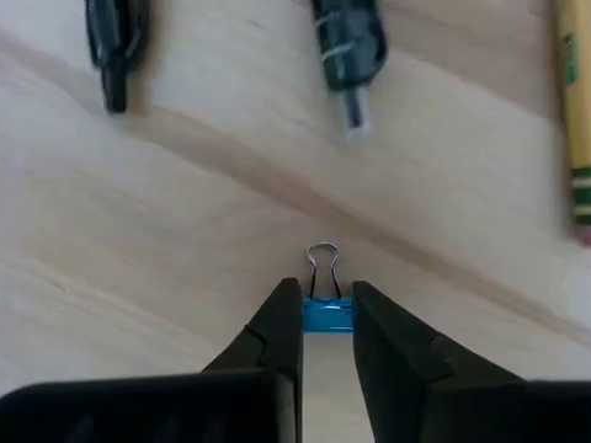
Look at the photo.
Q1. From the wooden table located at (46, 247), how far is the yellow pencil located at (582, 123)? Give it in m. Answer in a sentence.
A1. Going straight from the wooden table located at (46, 247) to the yellow pencil located at (582, 123) covers 0.146 metres.

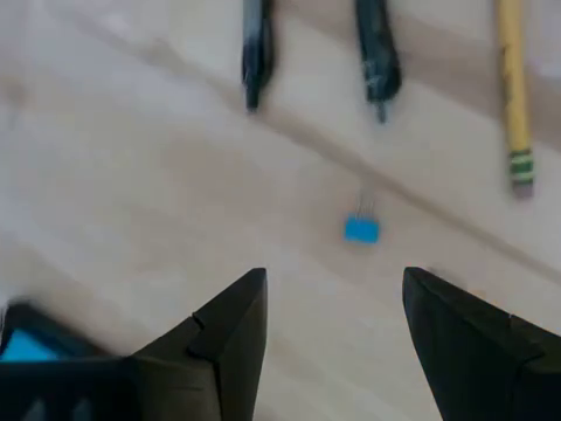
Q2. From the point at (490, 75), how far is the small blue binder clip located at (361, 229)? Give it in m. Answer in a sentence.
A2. Going straight from the point at (490, 75) to the small blue binder clip located at (361, 229) covers 0.083 metres.

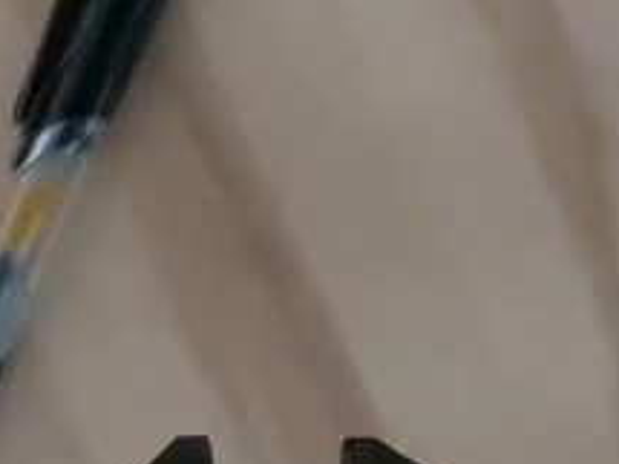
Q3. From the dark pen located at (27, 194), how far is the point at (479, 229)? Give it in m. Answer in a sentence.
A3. Going straight from the dark pen located at (27, 194) to the point at (479, 229) covers 0.069 metres.

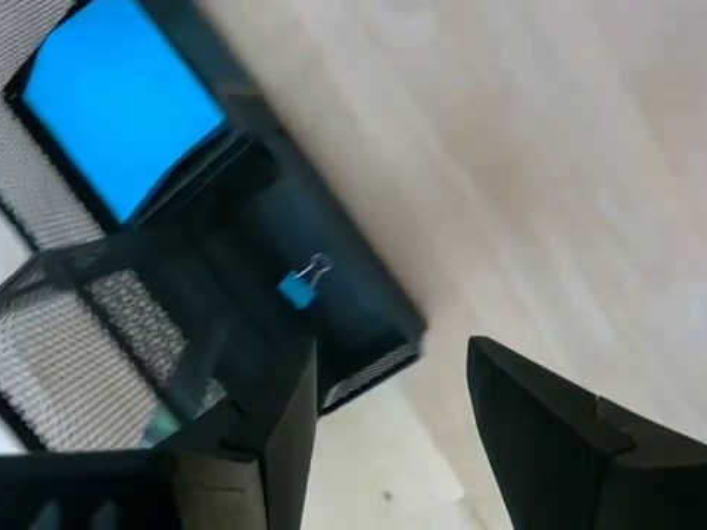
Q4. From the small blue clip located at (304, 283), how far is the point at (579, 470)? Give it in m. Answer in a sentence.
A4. Going straight from the small blue clip located at (304, 283) to the point at (579, 470) covers 0.165 metres.

